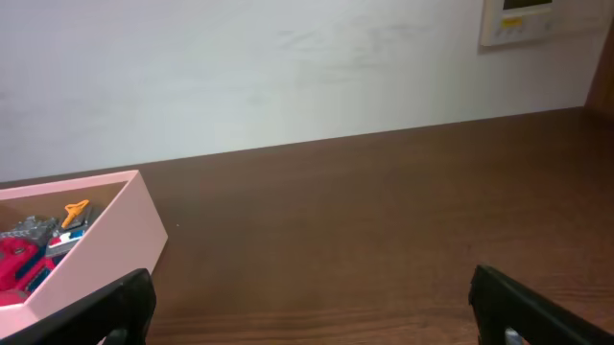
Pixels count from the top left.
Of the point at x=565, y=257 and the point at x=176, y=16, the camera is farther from the point at x=176, y=16.
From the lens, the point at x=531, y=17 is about 536 mm away.
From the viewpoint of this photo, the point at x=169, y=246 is 395 mm away.
